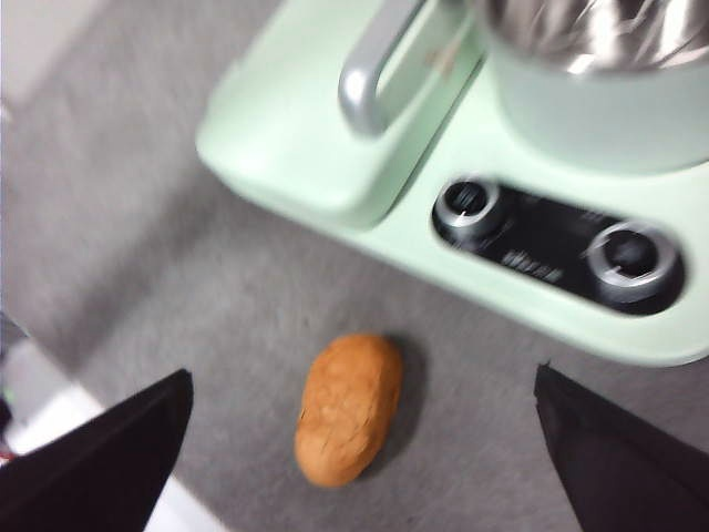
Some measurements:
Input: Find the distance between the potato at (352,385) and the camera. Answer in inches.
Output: Approximately 11.4 inches
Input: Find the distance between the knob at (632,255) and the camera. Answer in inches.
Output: Approximately 9.3 inches
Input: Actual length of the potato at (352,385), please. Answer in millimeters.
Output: Approximately 88 millimeters
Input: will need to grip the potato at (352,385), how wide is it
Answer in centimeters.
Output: Approximately 5.4 centimeters
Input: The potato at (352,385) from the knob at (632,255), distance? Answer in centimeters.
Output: Approximately 16.1 centimeters
